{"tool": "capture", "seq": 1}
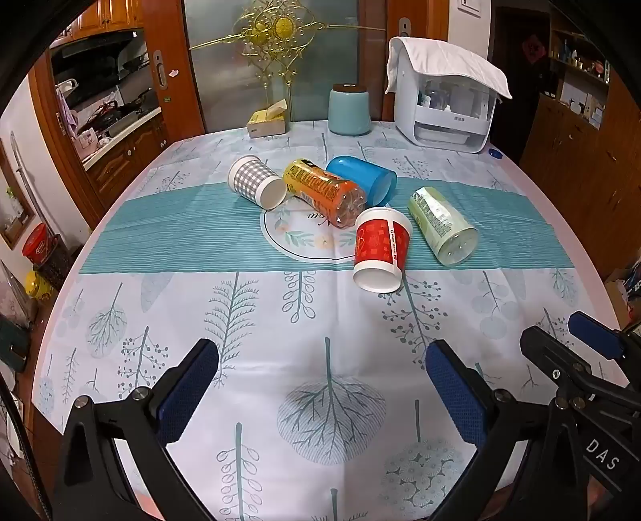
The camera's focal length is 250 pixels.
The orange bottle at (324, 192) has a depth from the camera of 31.4 cm.
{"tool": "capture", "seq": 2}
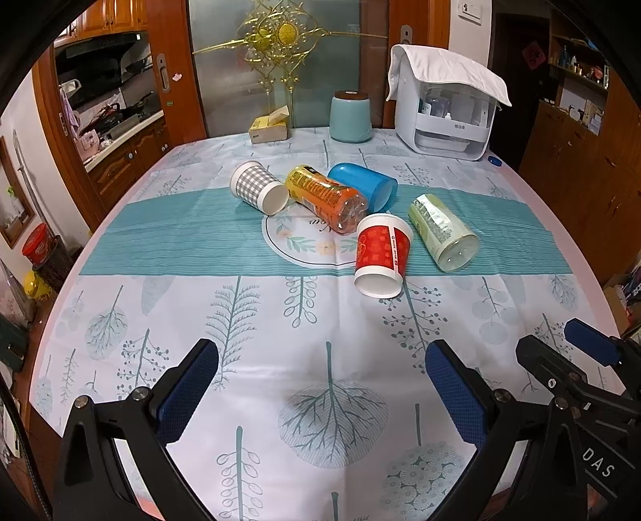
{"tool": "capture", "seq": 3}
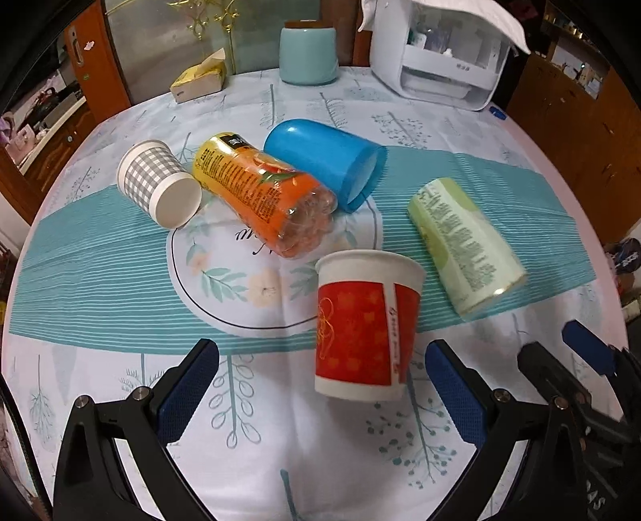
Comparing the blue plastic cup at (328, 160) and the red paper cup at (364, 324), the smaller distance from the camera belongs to the red paper cup.
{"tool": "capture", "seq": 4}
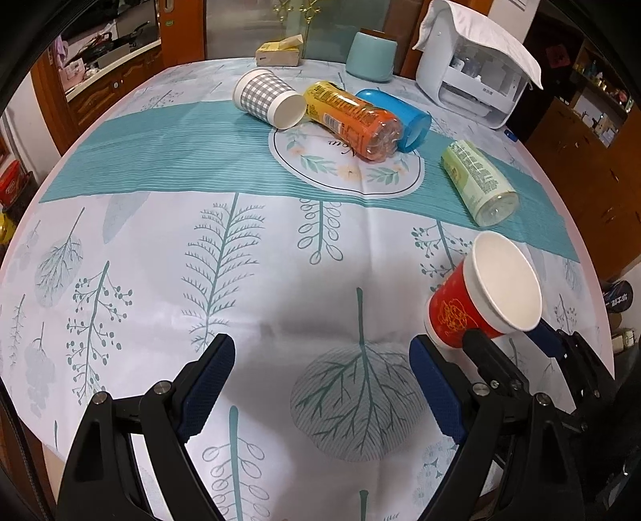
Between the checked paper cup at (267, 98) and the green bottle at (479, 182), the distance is 25.9 cm.
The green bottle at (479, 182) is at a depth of 21.5 cm.
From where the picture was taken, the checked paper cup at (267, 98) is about 23.3 cm away.
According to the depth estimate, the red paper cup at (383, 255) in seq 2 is 24.7 cm from the camera.
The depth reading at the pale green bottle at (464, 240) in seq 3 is 14.9 cm.
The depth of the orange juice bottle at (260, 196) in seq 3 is 15.7 cm.
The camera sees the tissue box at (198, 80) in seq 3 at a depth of 32.0 cm.
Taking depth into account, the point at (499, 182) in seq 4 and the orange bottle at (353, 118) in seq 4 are 17.4 cm apart.
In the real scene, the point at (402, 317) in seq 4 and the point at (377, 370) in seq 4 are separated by 4.6 cm, point to point.
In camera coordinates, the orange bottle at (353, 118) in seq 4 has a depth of 23.0 cm.
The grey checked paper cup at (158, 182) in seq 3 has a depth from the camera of 16.4 cm.
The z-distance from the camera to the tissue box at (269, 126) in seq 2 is 56.5 cm.
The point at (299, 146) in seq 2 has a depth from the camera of 56.5 cm.
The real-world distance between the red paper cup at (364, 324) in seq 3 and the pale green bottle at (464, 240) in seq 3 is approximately 9.7 cm.
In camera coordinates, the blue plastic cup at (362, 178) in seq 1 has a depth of 33.7 cm.
